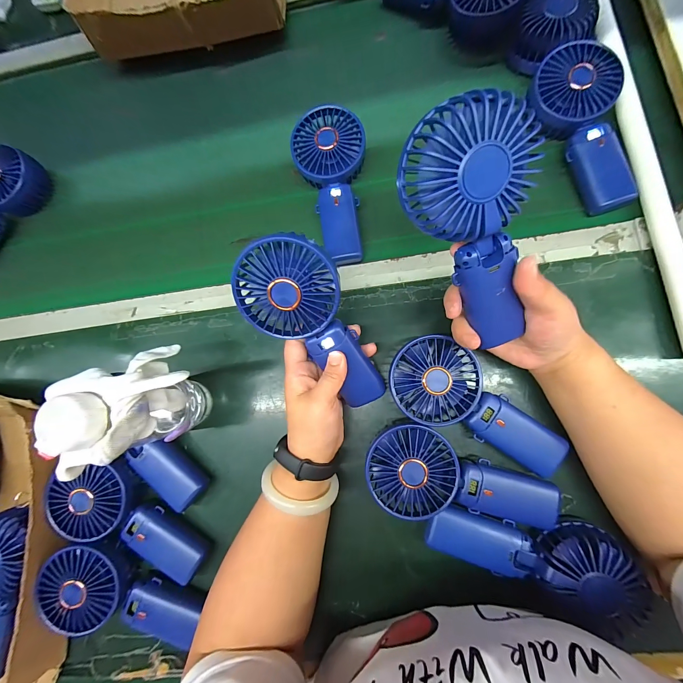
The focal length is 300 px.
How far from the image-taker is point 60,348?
1.292 ft

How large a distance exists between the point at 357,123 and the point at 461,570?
0.507 m

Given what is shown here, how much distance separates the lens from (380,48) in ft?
1.340

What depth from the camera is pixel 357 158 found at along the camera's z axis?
351 millimetres

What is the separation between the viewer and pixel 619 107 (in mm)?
330

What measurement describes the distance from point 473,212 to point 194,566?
0.419 meters

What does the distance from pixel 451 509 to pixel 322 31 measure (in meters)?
0.631

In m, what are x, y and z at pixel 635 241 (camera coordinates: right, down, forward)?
(0.320, -0.109, 0.327)

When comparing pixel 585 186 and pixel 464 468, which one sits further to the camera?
pixel 585 186

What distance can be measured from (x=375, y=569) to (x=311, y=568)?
8.1cm

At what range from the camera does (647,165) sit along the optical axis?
1.027 ft

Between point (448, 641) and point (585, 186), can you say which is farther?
point (585, 186)

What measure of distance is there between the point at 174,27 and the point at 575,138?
0.524 m

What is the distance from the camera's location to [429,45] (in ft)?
1.307

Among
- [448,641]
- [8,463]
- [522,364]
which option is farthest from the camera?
[8,463]

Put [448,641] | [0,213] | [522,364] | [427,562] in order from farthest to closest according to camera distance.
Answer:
[0,213] → [427,562] → [522,364] → [448,641]

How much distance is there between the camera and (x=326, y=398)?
0.264 m

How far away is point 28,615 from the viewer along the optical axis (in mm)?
304

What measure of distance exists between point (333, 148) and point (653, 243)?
35.8 cm

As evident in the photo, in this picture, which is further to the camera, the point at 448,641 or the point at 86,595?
the point at 86,595

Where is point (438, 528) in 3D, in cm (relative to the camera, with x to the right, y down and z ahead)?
(9.5, 18.3, 29.6)

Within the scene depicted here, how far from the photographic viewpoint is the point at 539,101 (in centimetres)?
33.1

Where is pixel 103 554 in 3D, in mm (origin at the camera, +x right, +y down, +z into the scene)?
(-257, 230, 325)
